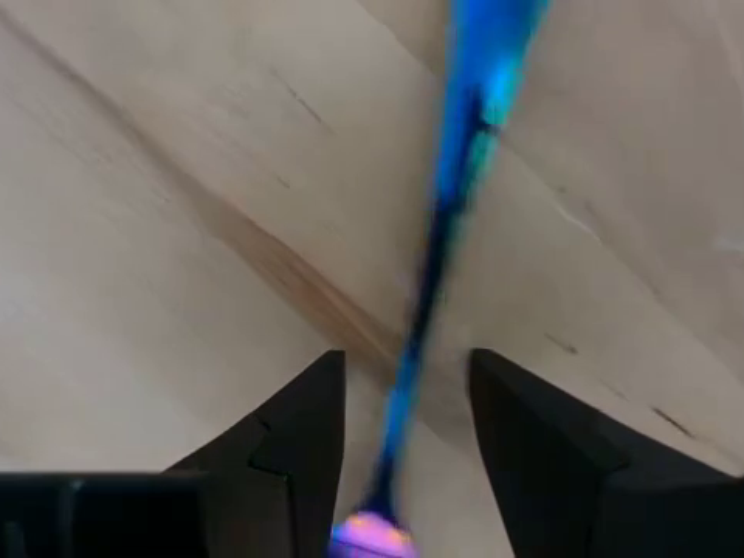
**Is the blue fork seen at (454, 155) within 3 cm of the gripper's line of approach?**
no

